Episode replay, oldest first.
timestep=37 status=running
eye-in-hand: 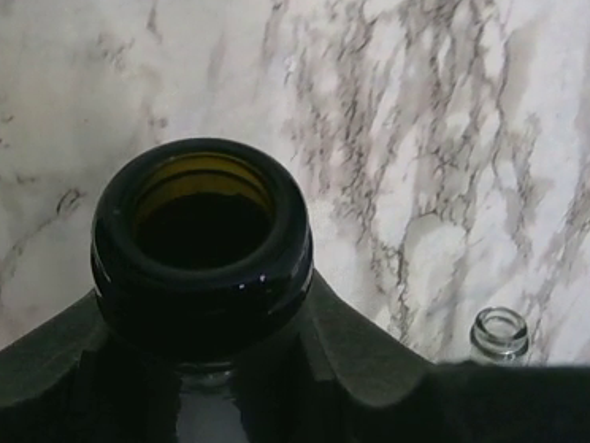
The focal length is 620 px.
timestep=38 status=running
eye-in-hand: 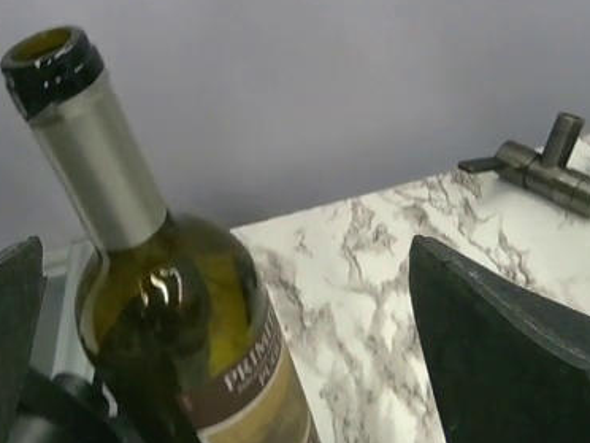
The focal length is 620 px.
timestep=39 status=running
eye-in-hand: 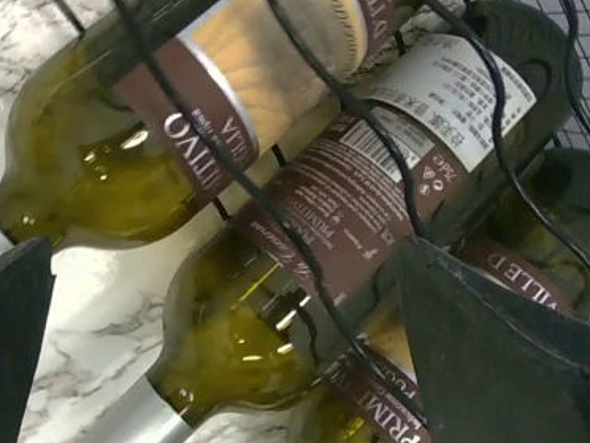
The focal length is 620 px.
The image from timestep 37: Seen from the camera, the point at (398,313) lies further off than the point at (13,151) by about 19 centimetres.
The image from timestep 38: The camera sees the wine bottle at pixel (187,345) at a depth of 22 centimetres.
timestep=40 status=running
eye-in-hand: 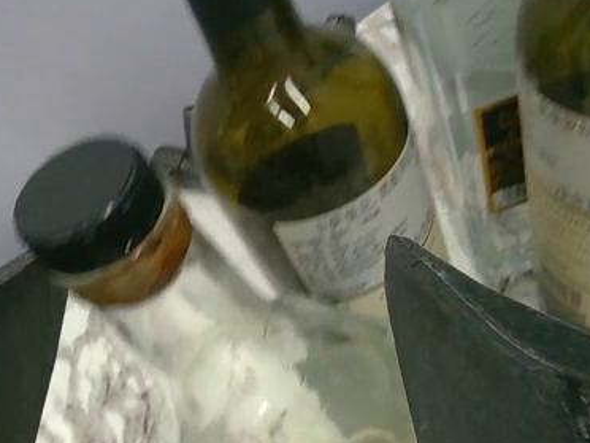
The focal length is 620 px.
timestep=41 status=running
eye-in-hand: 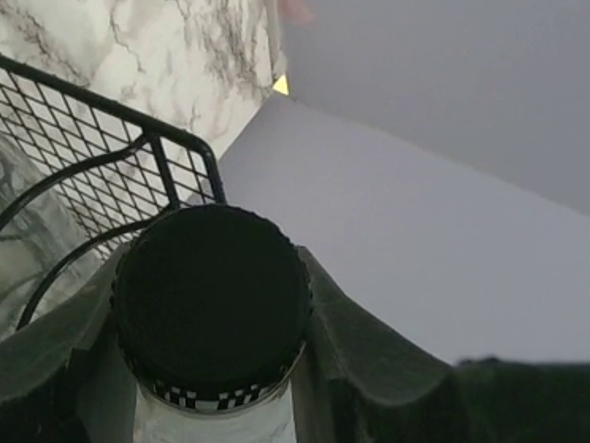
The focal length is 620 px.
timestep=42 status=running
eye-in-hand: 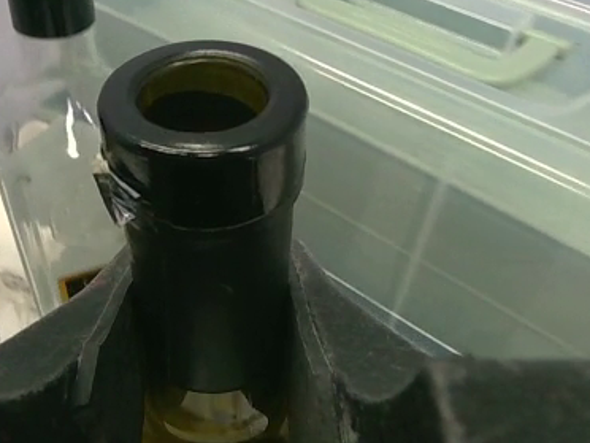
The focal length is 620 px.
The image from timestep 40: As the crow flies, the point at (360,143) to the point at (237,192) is 4 centimetres.
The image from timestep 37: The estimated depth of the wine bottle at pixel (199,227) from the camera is 11 centimetres.
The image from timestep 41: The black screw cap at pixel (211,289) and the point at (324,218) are 44 centimetres apart.
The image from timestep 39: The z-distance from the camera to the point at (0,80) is 24 centimetres.
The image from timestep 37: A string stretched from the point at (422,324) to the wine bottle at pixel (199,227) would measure 33 centimetres.
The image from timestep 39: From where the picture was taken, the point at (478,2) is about 28 centimetres away.
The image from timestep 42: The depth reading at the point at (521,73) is 26 centimetres.
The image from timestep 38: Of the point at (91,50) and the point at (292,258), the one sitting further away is the point at (292,258).
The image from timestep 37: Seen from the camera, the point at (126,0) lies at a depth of 20 centimetres.
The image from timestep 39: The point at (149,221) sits 21 centimetres from the camera.
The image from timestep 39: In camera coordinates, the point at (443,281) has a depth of 12 centimetres.
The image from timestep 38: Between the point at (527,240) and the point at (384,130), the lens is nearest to the point at (527,240).
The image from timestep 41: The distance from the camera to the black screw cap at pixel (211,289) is 10 centimetres.
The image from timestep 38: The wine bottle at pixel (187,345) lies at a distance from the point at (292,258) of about 28 centimetres.
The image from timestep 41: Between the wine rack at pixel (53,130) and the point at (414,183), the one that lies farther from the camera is the point at (414,183).
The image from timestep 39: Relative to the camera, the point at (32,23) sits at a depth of 24 centimetres.
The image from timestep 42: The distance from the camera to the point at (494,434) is 3 centimetres.
